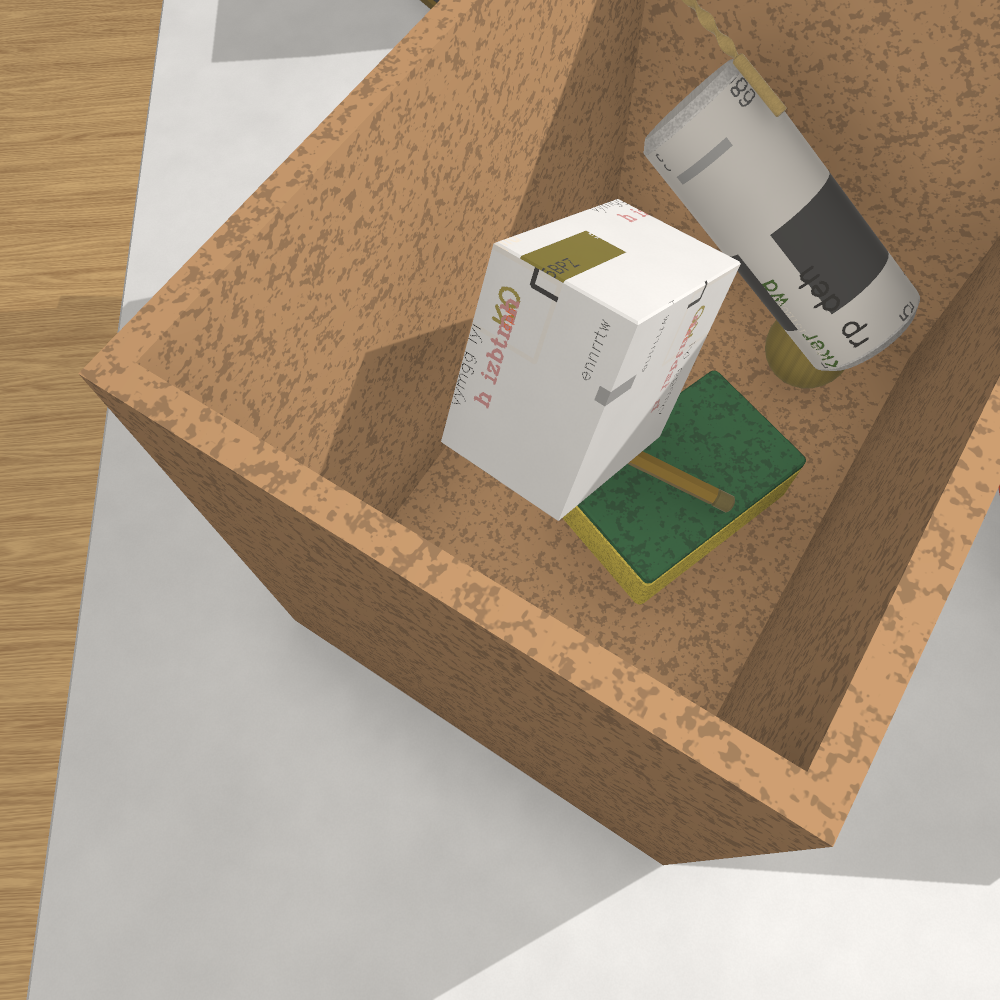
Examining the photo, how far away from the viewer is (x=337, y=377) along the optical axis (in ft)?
1.01

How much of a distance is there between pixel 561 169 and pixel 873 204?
14.4 cm

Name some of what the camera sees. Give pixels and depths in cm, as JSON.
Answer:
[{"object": "box", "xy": [581, 349], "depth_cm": 28.5}]

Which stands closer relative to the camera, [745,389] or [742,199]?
[742,199]

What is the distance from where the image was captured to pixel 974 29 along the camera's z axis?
0.31m

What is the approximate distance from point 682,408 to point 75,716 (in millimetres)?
317

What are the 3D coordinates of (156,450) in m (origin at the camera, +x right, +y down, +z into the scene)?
(-0.096, -0.014, 0.240)

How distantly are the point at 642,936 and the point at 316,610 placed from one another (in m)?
0.19

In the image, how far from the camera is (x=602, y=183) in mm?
451

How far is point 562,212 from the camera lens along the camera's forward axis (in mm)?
421

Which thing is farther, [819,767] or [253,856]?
[253,856]

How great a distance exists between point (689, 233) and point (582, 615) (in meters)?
0.22

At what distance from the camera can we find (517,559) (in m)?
0.42

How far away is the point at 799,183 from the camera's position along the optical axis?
0.35 meters

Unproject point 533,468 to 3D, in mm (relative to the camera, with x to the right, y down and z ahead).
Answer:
(12, -12, 319)

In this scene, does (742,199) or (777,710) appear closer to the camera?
(777,710)

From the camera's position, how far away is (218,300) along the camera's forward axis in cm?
22.9

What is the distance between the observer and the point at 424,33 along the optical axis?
10.18 inches
